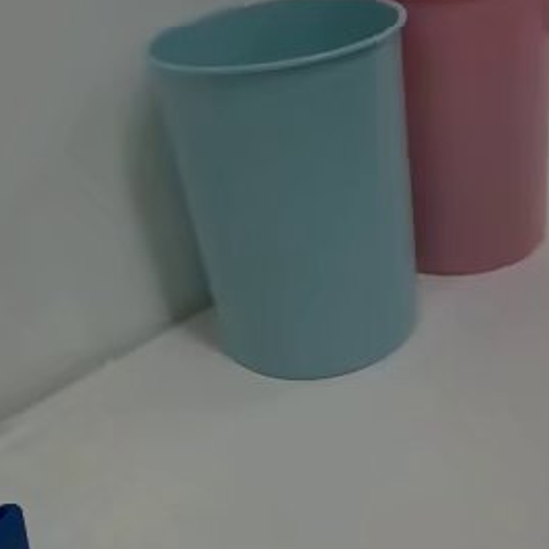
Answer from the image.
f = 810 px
would the blue bin seen at column 299, row 200 be more than 7 centimetres across
Return a boolean.
Answer: True
What's the distance from my viewpoint to the pink bin seen at column 476, row 116? Say it as you would aloud.
Answer: Fifty-eight centimetres
Before I go further, how long is the blue bin seen at column 299, row 200? Say it as you would aloud.
Answer: Twenty-seven centimetres
